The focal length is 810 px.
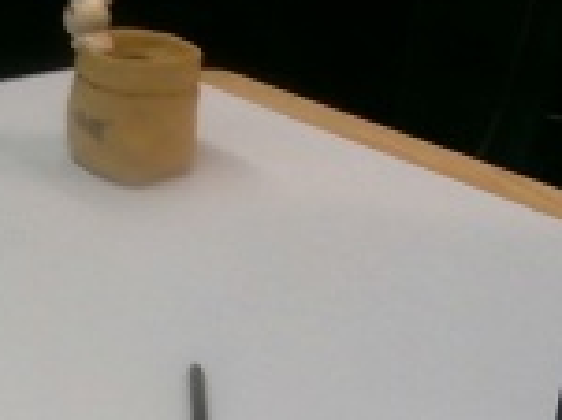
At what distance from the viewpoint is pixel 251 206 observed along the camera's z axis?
0.47m

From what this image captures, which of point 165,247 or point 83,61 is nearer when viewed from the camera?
point 165,247

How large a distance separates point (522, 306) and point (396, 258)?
67mm

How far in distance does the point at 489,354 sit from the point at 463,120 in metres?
1.34

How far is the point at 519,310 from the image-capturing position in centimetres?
39.2

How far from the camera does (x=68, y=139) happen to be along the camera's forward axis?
0.50 m

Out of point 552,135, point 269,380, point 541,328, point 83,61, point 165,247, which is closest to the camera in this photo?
point 269,380

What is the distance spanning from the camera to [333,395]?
1.032ft

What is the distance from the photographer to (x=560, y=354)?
360 millimetres

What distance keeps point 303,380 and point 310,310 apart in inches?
2.18

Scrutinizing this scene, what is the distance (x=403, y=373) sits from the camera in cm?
33.4

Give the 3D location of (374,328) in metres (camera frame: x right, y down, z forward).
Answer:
(0.040, 0.053, 0.364)

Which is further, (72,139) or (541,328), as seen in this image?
(72,139)

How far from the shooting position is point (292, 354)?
0.34 meters

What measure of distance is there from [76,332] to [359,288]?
0.454 feet

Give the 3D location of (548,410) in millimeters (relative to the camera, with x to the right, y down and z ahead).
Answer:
(102, 78, 323)

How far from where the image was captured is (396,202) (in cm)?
49.5

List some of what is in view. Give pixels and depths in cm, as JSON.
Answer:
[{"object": "pot", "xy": [135, 105], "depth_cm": 46.2}]
